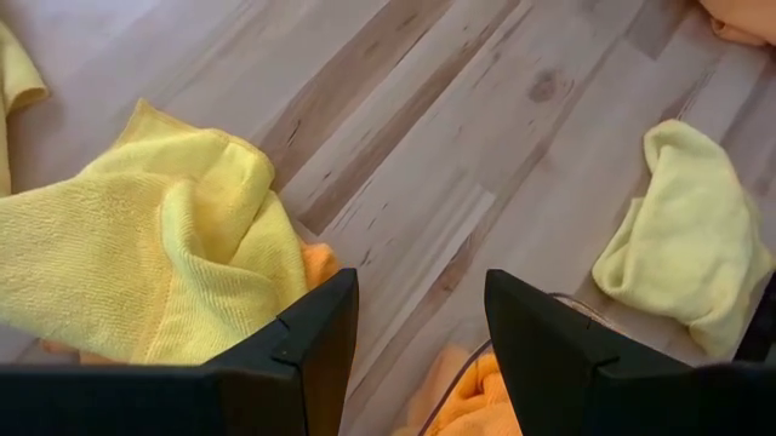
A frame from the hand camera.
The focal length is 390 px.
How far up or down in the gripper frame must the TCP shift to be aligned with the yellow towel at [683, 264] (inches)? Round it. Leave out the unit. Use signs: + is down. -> 3
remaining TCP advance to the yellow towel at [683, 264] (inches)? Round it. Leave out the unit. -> 6
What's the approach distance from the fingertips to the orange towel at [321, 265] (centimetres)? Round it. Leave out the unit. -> 13
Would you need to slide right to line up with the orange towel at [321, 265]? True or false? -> False
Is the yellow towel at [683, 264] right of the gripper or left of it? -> right
